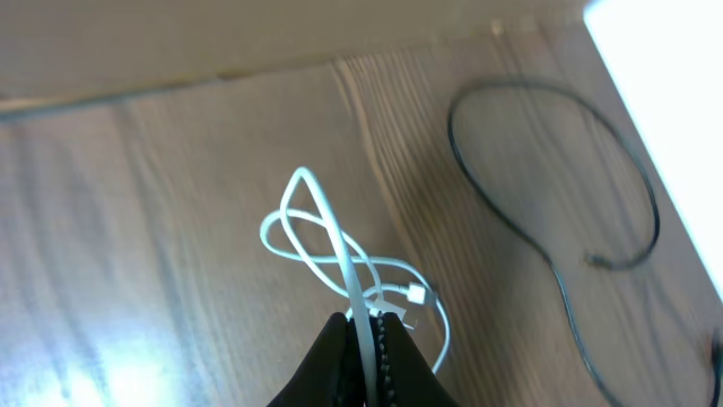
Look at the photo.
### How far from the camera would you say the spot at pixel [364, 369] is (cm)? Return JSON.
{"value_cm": 8}

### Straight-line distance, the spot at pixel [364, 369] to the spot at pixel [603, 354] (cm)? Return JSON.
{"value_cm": 40}

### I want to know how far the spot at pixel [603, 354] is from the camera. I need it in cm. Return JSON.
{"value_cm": 37}

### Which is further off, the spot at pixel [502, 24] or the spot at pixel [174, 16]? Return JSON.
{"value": "spot at pixel [502, 24]"}

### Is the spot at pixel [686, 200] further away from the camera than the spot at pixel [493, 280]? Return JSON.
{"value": true}

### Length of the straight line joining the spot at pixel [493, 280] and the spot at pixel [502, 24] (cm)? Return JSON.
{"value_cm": 29}

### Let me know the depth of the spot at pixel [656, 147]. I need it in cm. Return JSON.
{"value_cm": 44}

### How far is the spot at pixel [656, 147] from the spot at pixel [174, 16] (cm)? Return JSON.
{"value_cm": 52}

